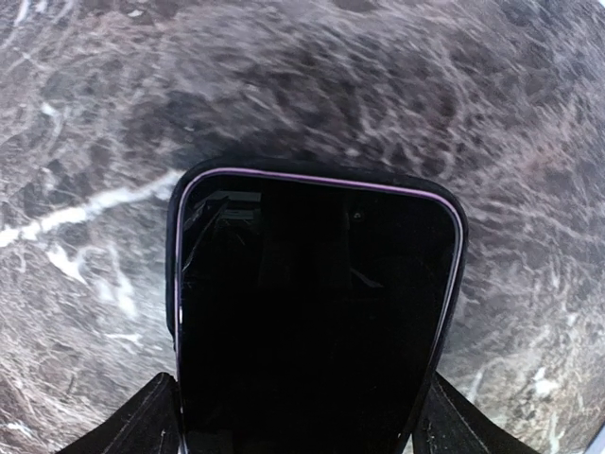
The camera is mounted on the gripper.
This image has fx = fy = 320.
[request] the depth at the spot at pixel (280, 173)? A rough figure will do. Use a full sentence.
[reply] The spot at pixel (280, 173) appears at a camera distance of 0.08 meters.
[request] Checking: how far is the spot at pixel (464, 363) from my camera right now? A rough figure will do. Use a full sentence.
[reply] Along the camera's viewing axis, the spot at pixel (464, 363) is 0.09 meters out.
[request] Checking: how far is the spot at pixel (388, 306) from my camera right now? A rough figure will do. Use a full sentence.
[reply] The distance between the lens and the spot at pixel (388, 306) is 0.08 meters.
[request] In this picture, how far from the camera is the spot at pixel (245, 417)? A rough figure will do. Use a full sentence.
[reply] From where the picture was taken, the spot at pixel (245, 417) is about 0.09 meters away.
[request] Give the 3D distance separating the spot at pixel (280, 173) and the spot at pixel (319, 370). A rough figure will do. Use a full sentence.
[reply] The direct distance between the spot at pixel (280, 173) and the spot at pixel (319, 370) works out to 0.05 meters.
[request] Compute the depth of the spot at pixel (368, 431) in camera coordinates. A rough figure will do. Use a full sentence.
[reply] The range from the camera to the spot at pixel (368, 431) is 0.08 meters.
